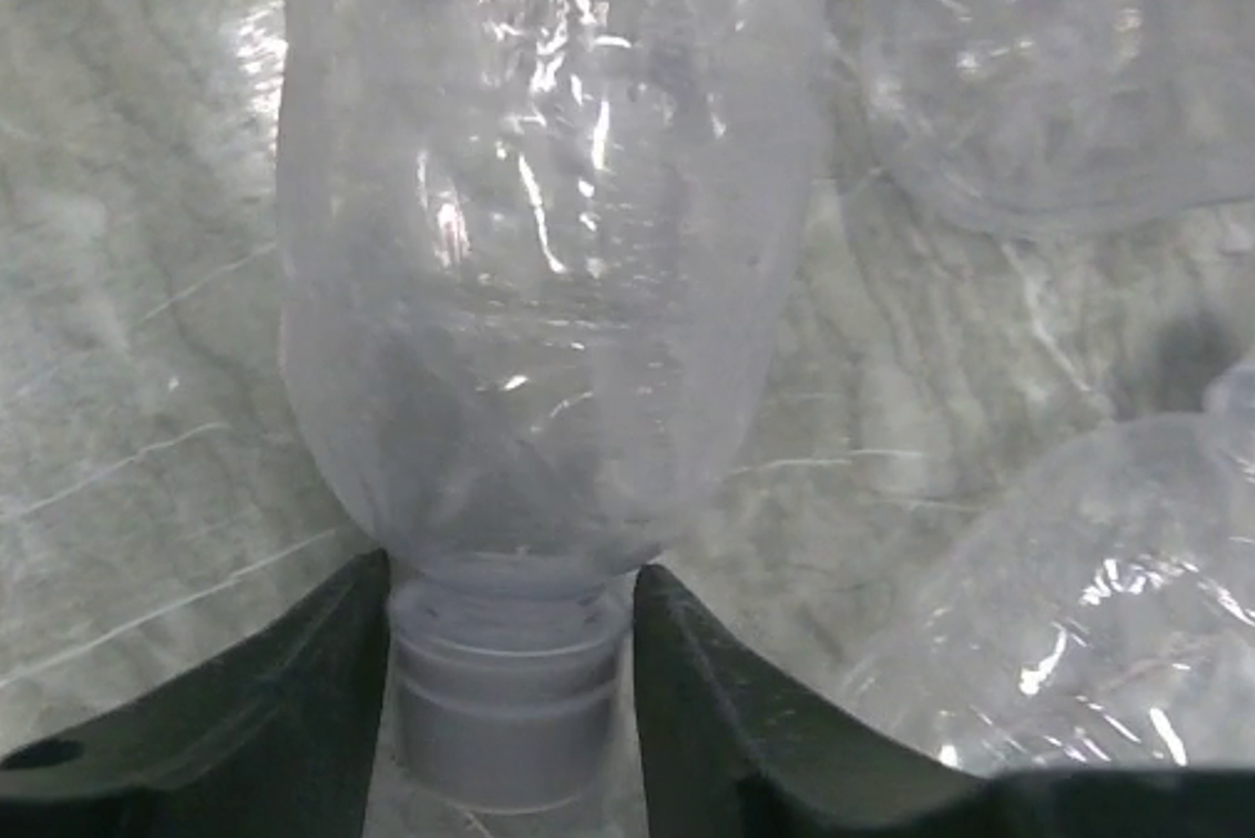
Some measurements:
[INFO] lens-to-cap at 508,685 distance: 12.0 centimetres
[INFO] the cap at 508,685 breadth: 2.9 centimetres
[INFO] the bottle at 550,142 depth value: 10.3 centimetres
